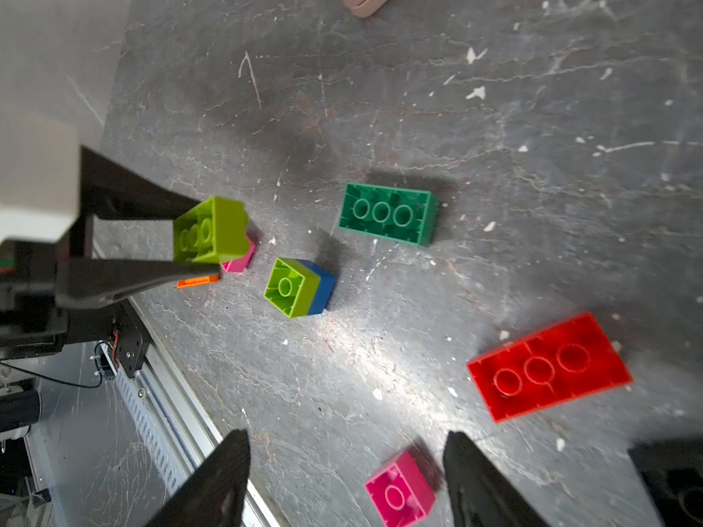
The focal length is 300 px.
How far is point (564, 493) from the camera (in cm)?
16.9
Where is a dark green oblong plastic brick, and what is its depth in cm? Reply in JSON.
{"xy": [395, 213], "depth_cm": 20.3}
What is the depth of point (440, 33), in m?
0.212
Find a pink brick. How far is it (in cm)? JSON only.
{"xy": [398, 489], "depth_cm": 19.7}
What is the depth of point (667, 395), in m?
0.148
